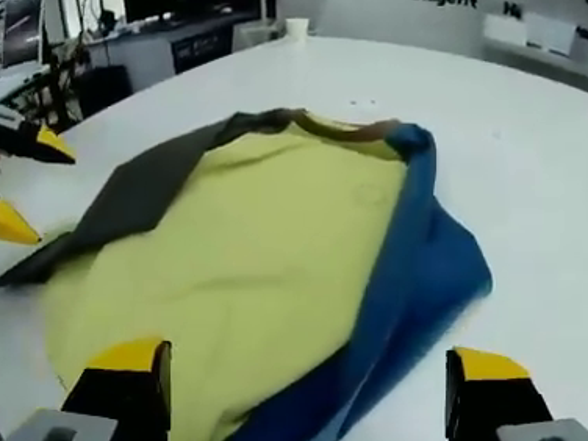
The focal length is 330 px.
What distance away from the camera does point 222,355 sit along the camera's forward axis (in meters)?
0.190

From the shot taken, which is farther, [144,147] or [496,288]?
[144,147]

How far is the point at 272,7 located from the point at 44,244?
2.667m

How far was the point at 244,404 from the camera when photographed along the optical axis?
0.165m

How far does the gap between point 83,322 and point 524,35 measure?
7.363 ft

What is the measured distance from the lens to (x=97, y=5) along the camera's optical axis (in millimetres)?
4026

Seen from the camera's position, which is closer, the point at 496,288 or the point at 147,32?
the point at 496,288

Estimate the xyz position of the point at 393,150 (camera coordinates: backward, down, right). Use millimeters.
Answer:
(-349, -76, 110)

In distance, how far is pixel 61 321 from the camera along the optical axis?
0.205m

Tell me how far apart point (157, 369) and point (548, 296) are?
10.42 inches

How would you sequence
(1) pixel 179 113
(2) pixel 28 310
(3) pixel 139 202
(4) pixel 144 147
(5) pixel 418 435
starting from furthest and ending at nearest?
(1) pixel 179 113, (4) pixel 144 147, (3) pixel 139 202, (2) pixel 28 310, (5) pixel 418 435

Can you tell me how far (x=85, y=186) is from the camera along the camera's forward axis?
356 mm

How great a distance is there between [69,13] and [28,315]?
6.867 metres

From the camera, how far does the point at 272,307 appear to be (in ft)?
0.714

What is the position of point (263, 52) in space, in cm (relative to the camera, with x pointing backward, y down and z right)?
(-84.6, -47.2, -8.9)

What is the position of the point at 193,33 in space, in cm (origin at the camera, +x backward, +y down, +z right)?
(-195.5, -128.3, -71.2)

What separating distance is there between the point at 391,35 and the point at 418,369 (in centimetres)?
270.2

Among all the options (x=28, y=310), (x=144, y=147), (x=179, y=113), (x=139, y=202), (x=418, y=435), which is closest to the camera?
(x=418, y=435)

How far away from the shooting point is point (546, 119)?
1.508 feet

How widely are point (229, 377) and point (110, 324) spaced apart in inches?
3.93

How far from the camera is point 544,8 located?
149.1 centimetres

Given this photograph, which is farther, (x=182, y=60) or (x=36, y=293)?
(x=182, y=60)

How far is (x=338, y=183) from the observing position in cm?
32.3
